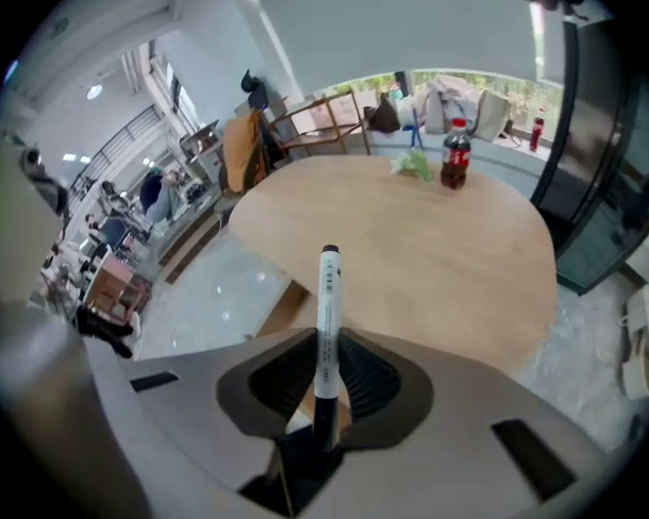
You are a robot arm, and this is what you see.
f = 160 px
The point at (x=287, y=253) has a depth from the camera of 14 inches.
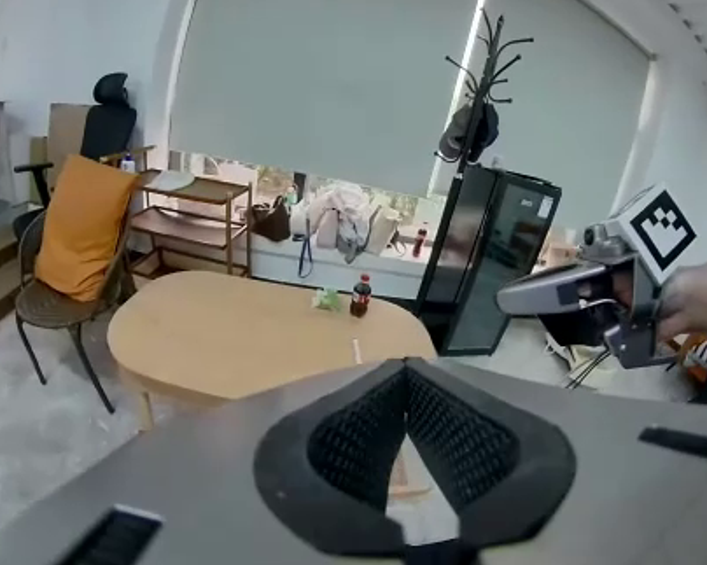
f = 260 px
The point at (x=331, y=279) has a depth from the camera of 66 inches.
